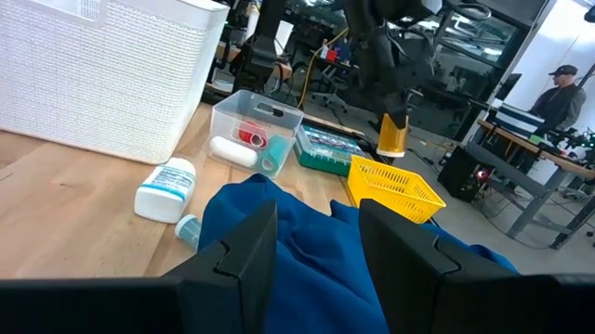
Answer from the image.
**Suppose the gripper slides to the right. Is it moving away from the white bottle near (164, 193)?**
yep

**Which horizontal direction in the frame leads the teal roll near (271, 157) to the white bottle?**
left

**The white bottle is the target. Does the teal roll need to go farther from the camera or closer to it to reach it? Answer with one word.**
closer

